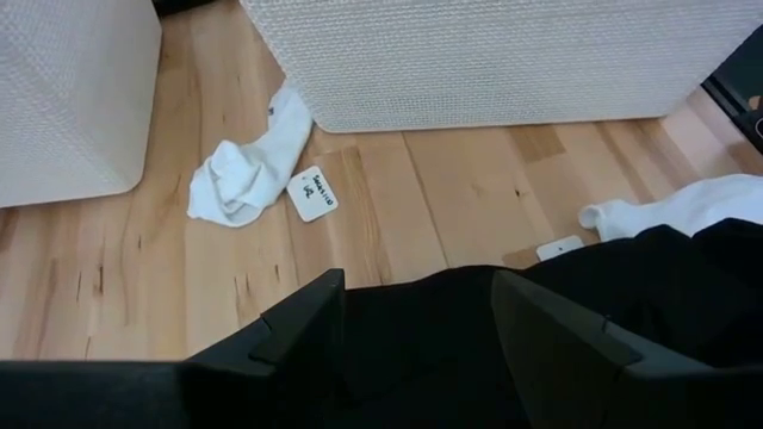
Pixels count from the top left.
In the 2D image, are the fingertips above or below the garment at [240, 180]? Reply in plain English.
The fingertips appear below the garment at [240, 180] in the 2D image.

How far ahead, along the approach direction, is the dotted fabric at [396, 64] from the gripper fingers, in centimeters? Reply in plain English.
The axial distance from the jaws to the dotted fabric at [396, 64] is 21.7 centimeters.

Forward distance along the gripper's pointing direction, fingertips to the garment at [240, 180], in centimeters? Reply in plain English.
For the fingertips to be even with the garment at [240, 180], the arm must advance 24.0 centimeters.

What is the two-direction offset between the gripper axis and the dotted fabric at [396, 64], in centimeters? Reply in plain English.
The in-plane displacement from the gripper axis to the dotted fabric at [396, 64] amounts to 0.2 centimeters left and 6.5 centimeters up.

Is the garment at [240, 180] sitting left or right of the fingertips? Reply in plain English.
To grasp the garment at [240, 180], the jaws have to slide left.

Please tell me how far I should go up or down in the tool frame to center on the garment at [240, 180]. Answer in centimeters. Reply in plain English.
In the gripper's own frame, the vertical correction needed to align with the garment at [240, 180] is 3.1 centimeters down.

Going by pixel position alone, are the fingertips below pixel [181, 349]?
No.

